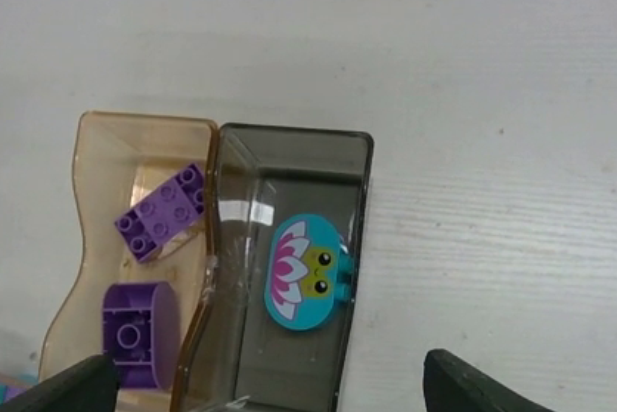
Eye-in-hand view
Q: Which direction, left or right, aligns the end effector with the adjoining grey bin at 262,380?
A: left
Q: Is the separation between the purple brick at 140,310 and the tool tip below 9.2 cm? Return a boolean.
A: false
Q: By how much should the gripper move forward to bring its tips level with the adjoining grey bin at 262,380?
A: 0.103 m
